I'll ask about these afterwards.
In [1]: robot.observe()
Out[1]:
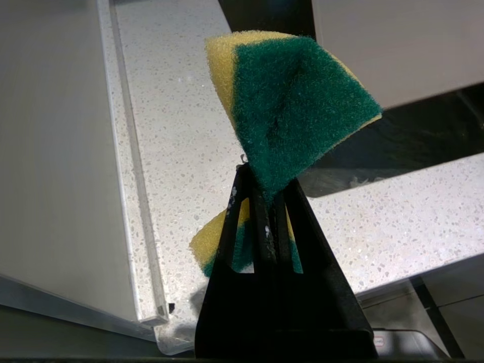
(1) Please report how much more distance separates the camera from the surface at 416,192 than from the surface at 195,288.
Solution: roughly 0.05 metres
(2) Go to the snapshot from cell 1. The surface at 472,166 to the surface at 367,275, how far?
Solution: roughly 0.20 metres
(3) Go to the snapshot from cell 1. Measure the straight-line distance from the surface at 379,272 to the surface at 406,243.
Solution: roughly 0.04 metres
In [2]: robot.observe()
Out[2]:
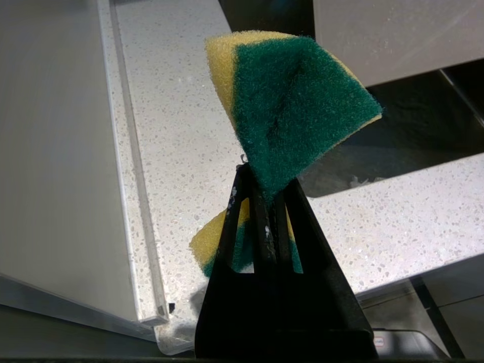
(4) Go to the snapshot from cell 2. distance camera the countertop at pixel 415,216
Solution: roughly 0.35 metres
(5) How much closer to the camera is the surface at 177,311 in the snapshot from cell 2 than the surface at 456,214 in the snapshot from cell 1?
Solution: 0.05 metres
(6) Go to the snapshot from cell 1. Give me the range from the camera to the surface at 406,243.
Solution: roughly 0.34 metres
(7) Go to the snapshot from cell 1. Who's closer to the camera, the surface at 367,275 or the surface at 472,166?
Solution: the surface at 367,275
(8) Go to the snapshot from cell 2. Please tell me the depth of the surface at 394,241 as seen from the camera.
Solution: roughly 0.34 metres
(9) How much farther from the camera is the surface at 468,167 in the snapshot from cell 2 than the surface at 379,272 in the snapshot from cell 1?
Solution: 0.06 metres
